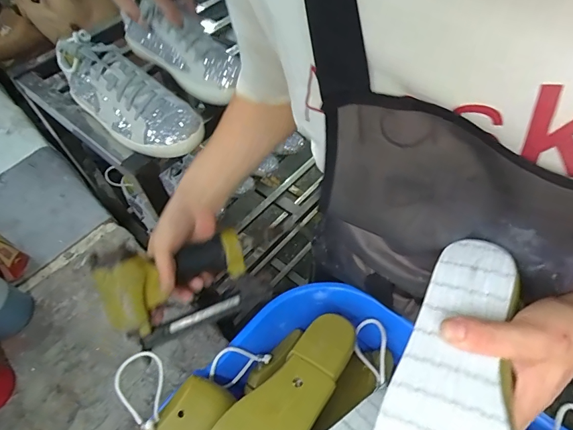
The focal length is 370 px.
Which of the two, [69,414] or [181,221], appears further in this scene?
[69,414]

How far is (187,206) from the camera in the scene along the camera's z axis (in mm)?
442

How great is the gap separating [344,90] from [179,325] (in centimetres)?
35.4

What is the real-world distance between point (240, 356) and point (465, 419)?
0.31m

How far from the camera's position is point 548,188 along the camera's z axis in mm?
212

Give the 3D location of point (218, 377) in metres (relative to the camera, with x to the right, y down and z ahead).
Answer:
(-0.083, 0.199, 0.462)

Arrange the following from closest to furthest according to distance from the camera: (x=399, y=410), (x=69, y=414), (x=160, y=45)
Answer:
(x=399, y=410), (x=160, y=45), (x=69, y=414)

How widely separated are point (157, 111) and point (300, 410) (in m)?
0.38

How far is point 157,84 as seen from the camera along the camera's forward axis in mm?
474

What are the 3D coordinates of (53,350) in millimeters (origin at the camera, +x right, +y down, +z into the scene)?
(-406, 235, 652)

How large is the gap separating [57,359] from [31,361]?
45mm

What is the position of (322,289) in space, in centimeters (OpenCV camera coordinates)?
(4.9, 10.2, 51.2)

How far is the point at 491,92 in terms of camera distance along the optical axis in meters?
0.19

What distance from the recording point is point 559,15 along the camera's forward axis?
0.16 m

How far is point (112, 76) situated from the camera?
1.502 ft

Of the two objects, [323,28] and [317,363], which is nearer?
[323,28]

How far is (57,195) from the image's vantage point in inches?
32.87

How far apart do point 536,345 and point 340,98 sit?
202mm

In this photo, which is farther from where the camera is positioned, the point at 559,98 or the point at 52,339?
the point at 52,339

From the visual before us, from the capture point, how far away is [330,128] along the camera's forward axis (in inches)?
9.54

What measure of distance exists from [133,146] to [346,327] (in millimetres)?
354

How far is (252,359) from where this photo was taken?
1.605 feet

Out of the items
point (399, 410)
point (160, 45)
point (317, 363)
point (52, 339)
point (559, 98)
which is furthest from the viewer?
point (52, 339)
